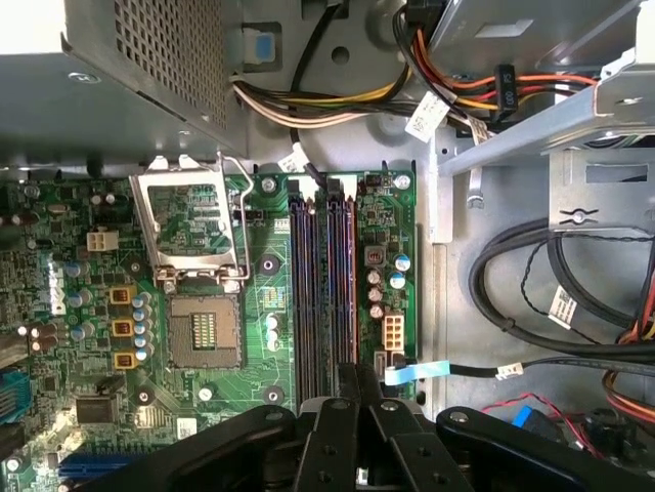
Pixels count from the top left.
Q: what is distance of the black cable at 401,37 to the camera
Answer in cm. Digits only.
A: 16.5
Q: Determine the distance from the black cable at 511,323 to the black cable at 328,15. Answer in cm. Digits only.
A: 19.5
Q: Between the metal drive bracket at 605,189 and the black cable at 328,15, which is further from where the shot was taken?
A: black cable
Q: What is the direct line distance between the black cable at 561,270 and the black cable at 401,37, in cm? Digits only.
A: 13.6
